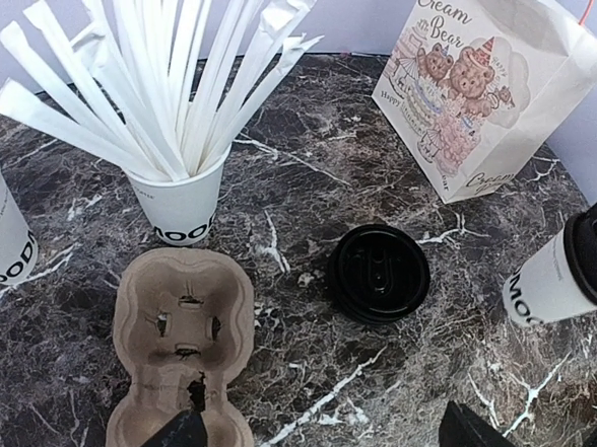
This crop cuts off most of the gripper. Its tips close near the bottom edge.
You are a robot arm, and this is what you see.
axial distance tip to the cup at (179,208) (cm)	17
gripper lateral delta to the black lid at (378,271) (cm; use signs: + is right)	+5
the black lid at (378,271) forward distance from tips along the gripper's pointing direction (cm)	22
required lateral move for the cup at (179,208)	left
